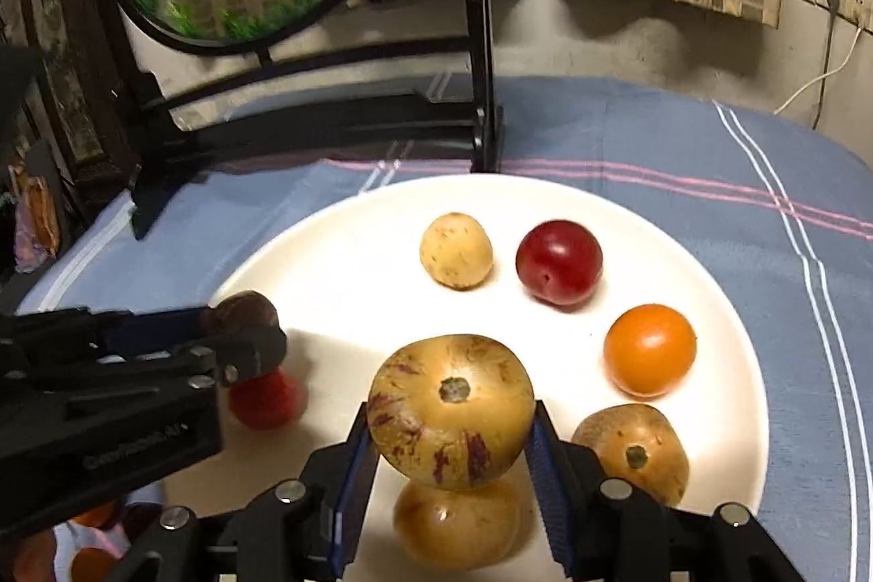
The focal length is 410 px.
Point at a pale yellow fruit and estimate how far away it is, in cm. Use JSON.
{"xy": [456, 249], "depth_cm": 19.2}
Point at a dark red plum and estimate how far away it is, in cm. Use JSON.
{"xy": [558, 262], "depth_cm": 17.5}
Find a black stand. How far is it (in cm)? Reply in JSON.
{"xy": [326, 114], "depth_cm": 29.1}
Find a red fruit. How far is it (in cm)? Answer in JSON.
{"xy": [263, 400], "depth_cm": 15.1}
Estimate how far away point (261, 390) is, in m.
0.152
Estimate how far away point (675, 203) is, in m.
0.232
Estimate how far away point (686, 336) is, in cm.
14.0
